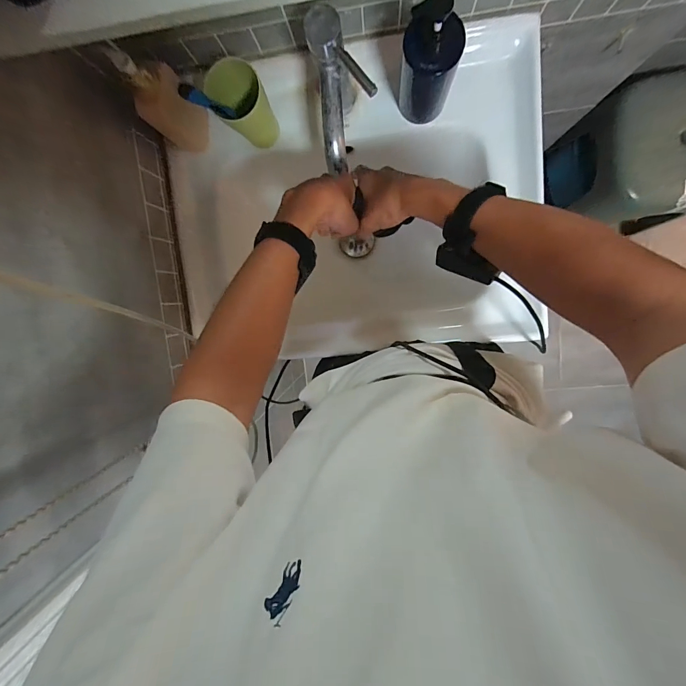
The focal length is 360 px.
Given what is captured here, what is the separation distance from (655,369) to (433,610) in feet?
0.603

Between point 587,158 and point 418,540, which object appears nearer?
point 418,540

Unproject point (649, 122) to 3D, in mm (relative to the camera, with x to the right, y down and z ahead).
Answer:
(720, -519, 851)

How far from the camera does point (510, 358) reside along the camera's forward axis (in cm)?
44.5

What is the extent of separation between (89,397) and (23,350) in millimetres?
86

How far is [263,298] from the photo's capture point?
0.327m

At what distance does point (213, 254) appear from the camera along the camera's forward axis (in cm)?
62.3

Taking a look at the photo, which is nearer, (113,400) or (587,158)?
(113,400)

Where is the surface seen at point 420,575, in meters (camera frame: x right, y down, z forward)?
(0.041, 0.121, 0.188)

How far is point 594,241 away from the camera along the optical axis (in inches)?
10.13

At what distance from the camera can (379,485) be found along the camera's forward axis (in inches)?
9.59

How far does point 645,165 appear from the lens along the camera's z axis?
0.886 m

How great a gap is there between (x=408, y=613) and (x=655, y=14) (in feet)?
2.790

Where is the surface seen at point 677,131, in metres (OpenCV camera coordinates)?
(0.801, -0.505, 0.867)

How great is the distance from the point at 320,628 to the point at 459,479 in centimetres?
11.4

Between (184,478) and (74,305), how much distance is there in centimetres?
26.6

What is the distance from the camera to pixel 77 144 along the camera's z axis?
41.2cm

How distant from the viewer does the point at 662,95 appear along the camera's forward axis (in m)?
0.828

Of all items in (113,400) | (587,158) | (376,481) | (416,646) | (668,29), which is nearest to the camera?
(416,646)

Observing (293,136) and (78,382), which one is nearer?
(78,382)

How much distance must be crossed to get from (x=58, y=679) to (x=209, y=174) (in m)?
0.623

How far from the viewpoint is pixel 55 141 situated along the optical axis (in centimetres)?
38.1

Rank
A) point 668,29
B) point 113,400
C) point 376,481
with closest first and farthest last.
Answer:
point 376,481, point 113,400, point 668,29
